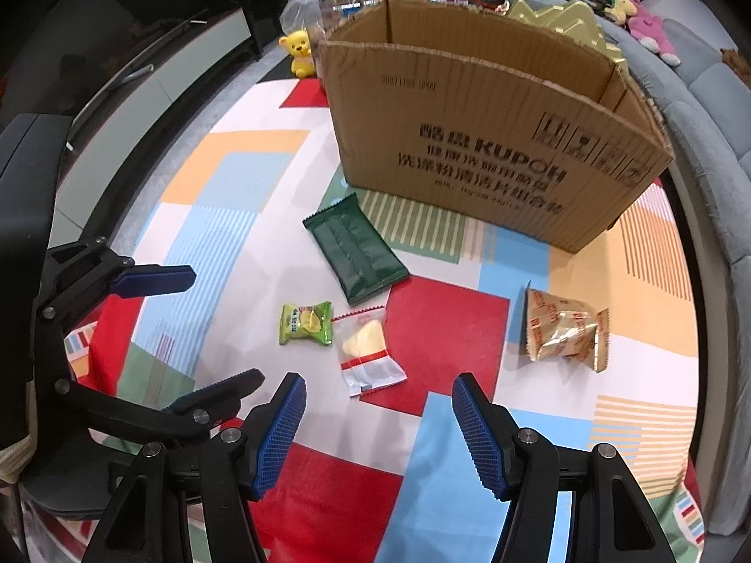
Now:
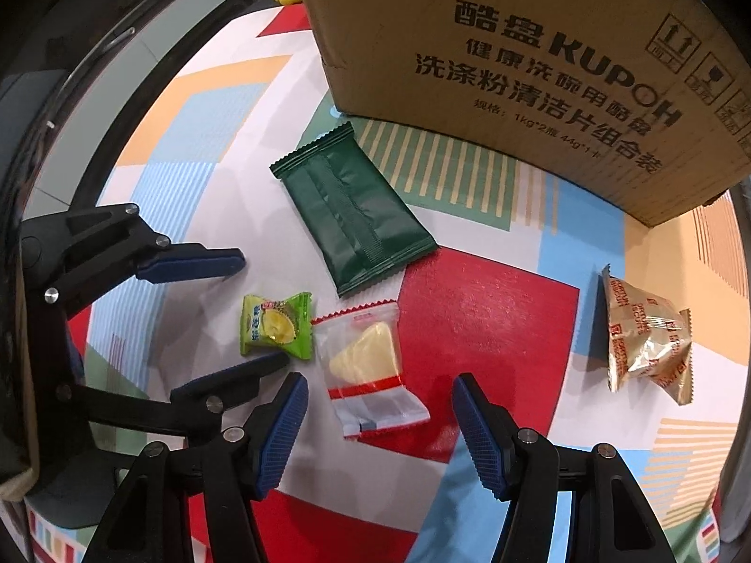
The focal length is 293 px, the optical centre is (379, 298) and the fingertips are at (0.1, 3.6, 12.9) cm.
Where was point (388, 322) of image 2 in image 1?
[379, 320]
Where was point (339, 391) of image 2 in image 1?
[348, 363]
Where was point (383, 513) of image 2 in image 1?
[378, 458]
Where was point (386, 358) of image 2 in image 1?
[379, 342]
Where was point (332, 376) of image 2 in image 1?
[343, 353]
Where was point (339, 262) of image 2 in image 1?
[349, 283]
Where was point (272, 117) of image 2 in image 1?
[299, 183]
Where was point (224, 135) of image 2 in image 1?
[262, 192]
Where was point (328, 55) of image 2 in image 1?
[343, 148]
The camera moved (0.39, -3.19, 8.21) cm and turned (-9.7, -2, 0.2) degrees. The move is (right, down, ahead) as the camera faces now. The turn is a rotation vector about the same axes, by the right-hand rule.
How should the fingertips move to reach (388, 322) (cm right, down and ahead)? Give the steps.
Same point in image 1: (379, 320)
Lens distortion: small
With the camera's turn undone = (379, 320) rotated by (9.7, 2, -0.2) degrees = (389, 270)
Parallax in y = 270 − 322 = -52 px
Pixels from centre = 270 − 298 = -28 px
Depth = (focal length × move down − pixels from centre × move ahead) ÷ parallax = (293 × (-3.19) − (-28) × 8.21) ÷ (-52) = (-934.67 − (-229.88)) ÷ (-52) = -704.79 ÷ (-52) = 13.6 cm
Right of the camera = (x − centre x) × depth ÷ focal length = (388 − 379) × 13.6 ÷ 293 = 0.4 cm
Down from the camera = (y − centre y) × depth ÷ focal length = (322 − 298) × 13.6 ÷ 293 = 1.1 cm
Offset = (right, down, depth) − fingertips = (0.4, 1.1, 13.6) − (0.1, 3.6, 12.9) = (0.3, -2.5, 0.7) cm
Between the fingers? no
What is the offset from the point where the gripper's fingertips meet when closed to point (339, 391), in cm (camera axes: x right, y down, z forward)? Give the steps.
Same point in image 1: (348, 363)
Lens distortion: small
With the camera's turn undone = (348, 363) rotated by (9.7, 2, -0.2) degrees = (359, 312)
Parallax in y = 312 − 391 = -79 px
Pixels from centre = 312 − 298 = 14 px
Depth = (focal length × move down − pixels from centre × move ahead) ÷ parallax = (293 × (-3.19) − 14 × 8.21) ÷ (-79) = (-934.67 − 114.94) ÷ (-79) = -1049.61 ÷ (-79) = 13.3 cm
Right of the camera ≈ -1.9 cm
Down from the camera ≈ 4.4 cm
Offset = (right, down, depth) − fingertips = (-1.9, 4.4, 13.3) − (0.1, 3.6, 12.9) = (-2.0, 0.8, 0.4) cm
Between the fingers? maybe
